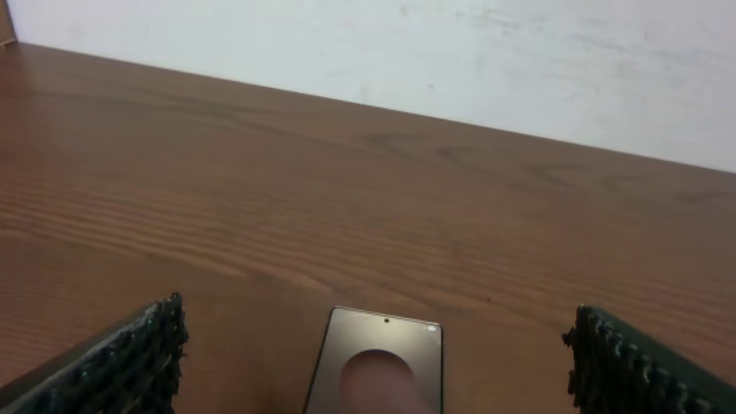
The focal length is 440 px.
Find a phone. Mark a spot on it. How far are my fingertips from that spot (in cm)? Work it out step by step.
Where the fingertips would meet: at (383, 329), depth ≈ 9.5 cm
Phone: at (380, 361), depth ≈ 28.0 cm
Forward = object depth − fingertip depth = 28.0 − 9.5 = 18.5 cm
Right of the fingertips ≈ -0.4 cm
Down from the fingertips ≈ 8.7 cm
Total distance = √(forward² + right² + down²) = √(18.5² + (-0.4)² + 8.7²) = 20.4 cm
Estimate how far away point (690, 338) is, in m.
0.340
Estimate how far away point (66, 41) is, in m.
0.611
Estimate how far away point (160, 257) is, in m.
0.323
